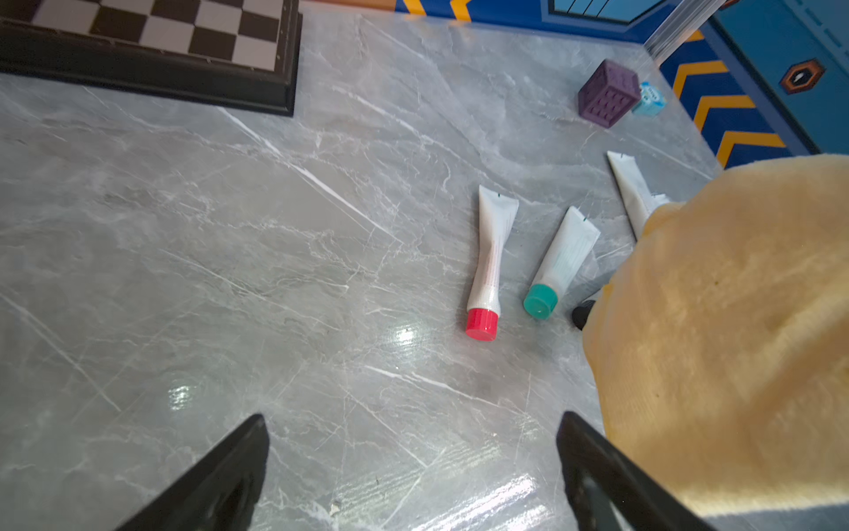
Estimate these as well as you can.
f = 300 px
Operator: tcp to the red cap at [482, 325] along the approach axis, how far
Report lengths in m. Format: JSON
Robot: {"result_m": 0.142}
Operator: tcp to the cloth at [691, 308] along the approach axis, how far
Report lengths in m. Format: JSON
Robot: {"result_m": 0.074}
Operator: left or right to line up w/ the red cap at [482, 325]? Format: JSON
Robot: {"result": "right"}
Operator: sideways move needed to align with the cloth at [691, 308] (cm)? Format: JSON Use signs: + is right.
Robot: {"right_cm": 15.3}
